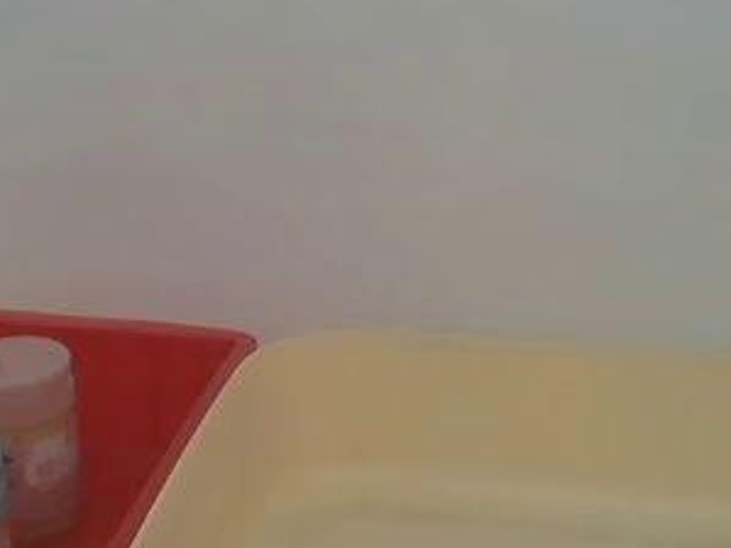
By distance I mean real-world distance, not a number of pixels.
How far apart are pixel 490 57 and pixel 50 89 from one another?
0.227m

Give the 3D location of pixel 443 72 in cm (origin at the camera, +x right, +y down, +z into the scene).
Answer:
(3.6, -9.5, 47.4)

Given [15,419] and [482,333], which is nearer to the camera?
[15,419]

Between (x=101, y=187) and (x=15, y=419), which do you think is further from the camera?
(x=101, y=187)

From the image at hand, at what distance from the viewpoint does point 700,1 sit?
0.443 meters

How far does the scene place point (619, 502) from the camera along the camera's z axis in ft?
1.467

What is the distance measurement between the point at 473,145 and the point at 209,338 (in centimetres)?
15.9

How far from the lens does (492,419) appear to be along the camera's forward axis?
45.3 centimetres

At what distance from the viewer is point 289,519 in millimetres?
426

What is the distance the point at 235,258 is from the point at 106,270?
77 millimetres

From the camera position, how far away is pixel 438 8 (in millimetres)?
463

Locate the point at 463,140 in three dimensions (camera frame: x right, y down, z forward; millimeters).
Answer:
(46, -64, 485)

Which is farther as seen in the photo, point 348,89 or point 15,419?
point 348,89

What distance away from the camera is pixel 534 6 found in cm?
45.6

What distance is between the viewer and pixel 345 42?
0.476m

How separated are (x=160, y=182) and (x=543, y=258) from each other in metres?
0.204

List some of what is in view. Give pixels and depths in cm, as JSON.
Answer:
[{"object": "cream tub", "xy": [583, 500], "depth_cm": 44.9}]

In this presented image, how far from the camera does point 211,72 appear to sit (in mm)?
491
